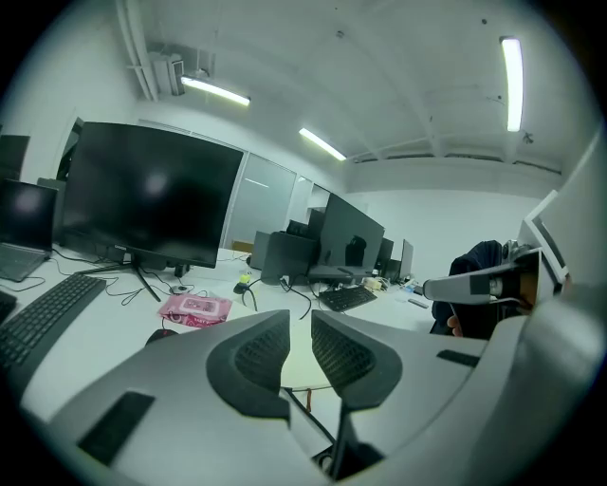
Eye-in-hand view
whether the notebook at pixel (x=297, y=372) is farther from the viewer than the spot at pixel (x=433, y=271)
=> No
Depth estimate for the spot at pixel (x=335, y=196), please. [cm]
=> 60 centimetres
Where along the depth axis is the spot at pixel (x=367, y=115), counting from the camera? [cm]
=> 238 centimetres
